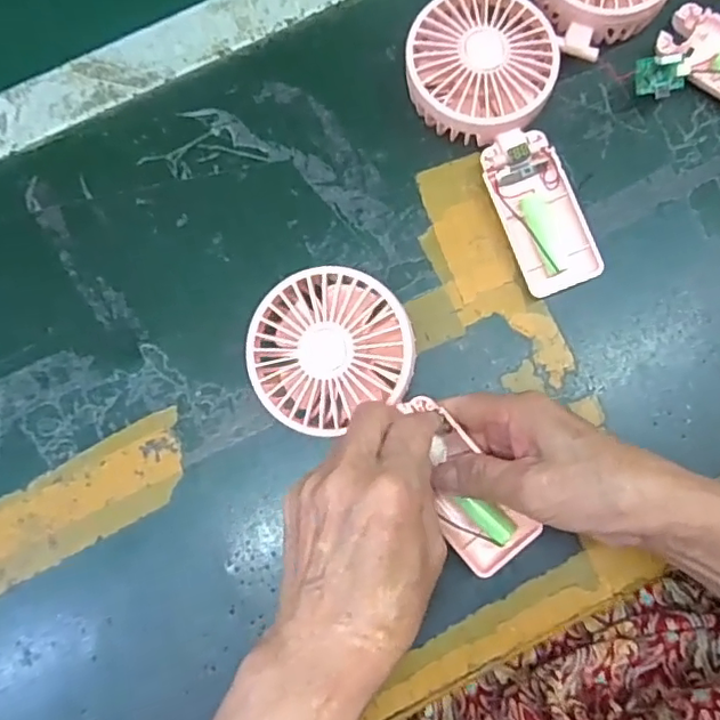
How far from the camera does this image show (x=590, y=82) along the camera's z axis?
0.393 metres

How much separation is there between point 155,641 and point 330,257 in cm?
23.6

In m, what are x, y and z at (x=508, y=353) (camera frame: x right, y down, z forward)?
(0.089, -0.005, 0.374)

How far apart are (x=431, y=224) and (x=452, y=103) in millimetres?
71

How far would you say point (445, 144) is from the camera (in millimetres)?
396

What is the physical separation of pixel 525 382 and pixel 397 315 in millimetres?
93

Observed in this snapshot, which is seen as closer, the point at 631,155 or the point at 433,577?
the point at 433,577

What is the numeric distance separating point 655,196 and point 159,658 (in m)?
0.393

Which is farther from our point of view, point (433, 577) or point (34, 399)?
point (34, 399)

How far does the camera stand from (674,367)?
361 millimetres

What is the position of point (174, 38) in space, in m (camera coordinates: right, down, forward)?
(-0.116, -0.206, 0.416)

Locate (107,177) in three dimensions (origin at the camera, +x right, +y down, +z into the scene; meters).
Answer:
(-0.154, -0.115, 0.417)

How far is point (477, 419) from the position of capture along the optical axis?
33.1cm

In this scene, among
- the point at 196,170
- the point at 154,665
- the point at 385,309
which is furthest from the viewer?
the point at 196,170

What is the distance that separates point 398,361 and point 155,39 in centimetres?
26.7

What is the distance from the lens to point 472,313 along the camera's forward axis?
37.9cm

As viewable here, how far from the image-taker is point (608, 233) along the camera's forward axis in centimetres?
38.0

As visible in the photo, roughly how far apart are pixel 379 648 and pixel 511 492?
89mm

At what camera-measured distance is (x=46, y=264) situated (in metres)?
0.411

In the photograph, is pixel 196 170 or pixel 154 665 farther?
pixel 196 170

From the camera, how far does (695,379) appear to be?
1.175 ft

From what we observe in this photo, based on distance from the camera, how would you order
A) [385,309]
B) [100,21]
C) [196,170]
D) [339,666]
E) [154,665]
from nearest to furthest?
1. [339,666]
2. [385,309]
3. [154,665]
4. [196,170]
5. [100,21]

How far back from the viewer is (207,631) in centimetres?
37.0
